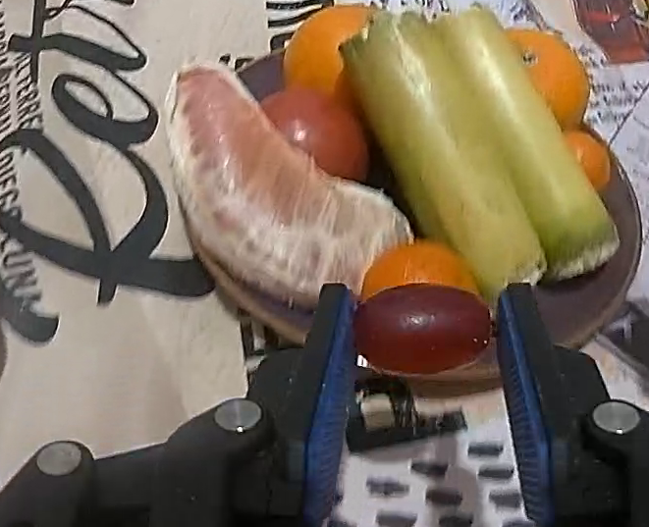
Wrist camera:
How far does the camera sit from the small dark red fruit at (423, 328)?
4.5 inches
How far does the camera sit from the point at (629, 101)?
11.6 inches
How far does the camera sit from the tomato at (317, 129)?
8.3 inches
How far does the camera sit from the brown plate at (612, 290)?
8.2 inches
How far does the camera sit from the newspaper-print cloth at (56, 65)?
10.7 inches
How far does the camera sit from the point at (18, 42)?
11.5 inches
